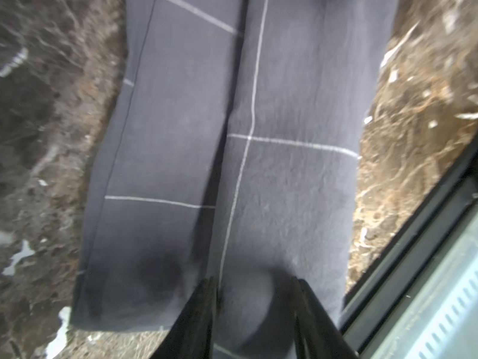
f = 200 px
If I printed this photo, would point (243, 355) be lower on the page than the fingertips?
Yes.
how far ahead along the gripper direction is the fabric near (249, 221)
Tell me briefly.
Approximately 0.6 inches.
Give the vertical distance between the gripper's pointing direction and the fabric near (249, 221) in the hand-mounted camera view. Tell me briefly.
A correction of 1.0 inches up.
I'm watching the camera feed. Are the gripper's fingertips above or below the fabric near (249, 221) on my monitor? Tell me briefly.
In the picture, the gripper's fingertips are below the fabric near (249, 221).
